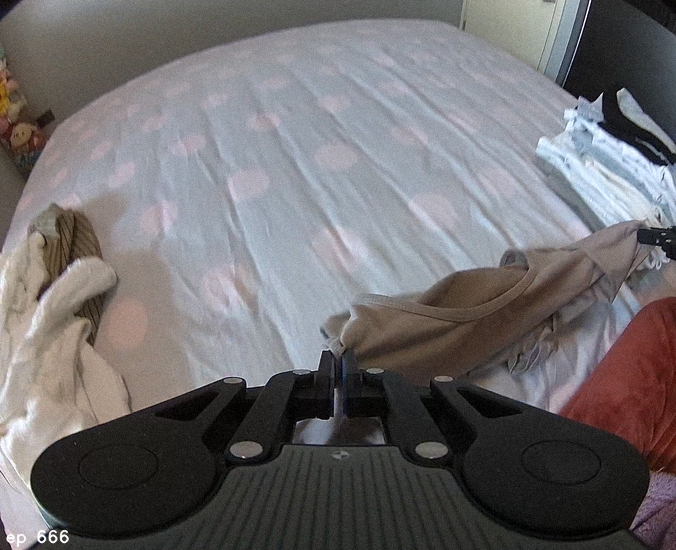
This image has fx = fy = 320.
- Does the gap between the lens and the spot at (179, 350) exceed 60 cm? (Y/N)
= N
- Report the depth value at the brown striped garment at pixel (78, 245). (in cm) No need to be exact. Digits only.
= 37
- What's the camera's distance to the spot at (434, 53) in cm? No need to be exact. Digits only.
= 73
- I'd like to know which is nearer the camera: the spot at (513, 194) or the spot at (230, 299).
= spot at (230, 299)
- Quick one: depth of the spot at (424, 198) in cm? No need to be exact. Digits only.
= 42
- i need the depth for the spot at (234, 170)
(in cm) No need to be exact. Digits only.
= 45
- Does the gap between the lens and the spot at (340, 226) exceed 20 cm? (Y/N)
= Y
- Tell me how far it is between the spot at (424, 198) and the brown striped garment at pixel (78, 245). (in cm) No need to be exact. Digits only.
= 54
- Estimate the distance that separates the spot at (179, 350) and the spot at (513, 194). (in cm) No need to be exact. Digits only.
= 52
